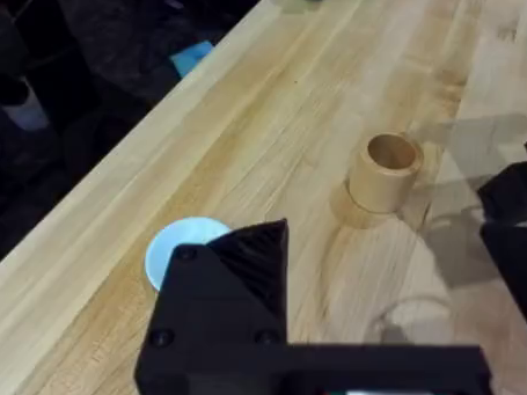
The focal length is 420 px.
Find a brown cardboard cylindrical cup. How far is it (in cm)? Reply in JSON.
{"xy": [372, 174], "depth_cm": 37.3}
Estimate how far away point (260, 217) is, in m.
0.399
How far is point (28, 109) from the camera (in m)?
1.235
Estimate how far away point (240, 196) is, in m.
0.413
